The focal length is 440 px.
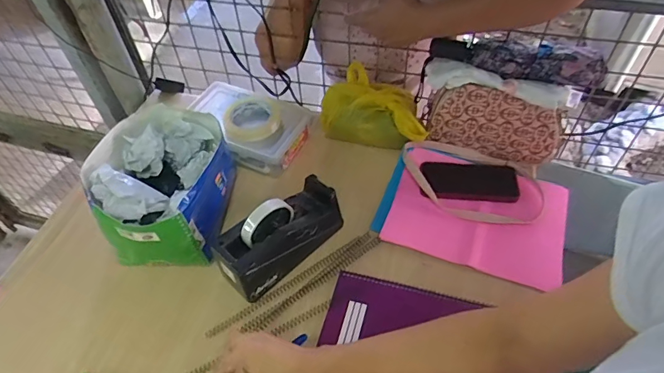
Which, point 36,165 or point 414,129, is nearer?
point 414,129

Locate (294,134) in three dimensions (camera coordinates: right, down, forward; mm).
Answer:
(-74, -103, 877)

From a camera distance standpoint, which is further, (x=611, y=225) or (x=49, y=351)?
(x=611, y=225)

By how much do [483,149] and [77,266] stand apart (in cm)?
75.3

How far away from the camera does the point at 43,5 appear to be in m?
0.864

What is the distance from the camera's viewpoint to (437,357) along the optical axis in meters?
0.453

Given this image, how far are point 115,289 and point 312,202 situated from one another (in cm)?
36.5

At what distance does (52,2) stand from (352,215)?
0.754 metres

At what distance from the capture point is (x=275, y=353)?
500 millimetres

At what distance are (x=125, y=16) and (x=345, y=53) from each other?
0.492m

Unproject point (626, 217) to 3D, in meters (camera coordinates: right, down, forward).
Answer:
(0.208, 0.022, 0.314)

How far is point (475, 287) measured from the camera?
2.224 ft

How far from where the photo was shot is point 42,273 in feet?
2.376

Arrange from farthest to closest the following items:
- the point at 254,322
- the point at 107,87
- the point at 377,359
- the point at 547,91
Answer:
1. the point at 107,87
2. the point at 547,91
3. the point at 254,322
4. the point at 377,359

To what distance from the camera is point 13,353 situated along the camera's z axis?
0.674 m

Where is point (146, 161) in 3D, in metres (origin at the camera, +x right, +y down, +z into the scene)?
(-0.314, -0.043, 0.750)

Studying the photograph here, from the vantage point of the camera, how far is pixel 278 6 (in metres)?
0.857

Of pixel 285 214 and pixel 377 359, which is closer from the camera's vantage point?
pixel 377 359

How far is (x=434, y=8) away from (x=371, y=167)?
1.211ft

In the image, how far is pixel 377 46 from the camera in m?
0.891

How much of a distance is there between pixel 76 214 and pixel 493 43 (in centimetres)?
77.0

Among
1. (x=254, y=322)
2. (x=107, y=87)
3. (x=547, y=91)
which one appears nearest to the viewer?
(x=254, y=322)

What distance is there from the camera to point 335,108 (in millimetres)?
866
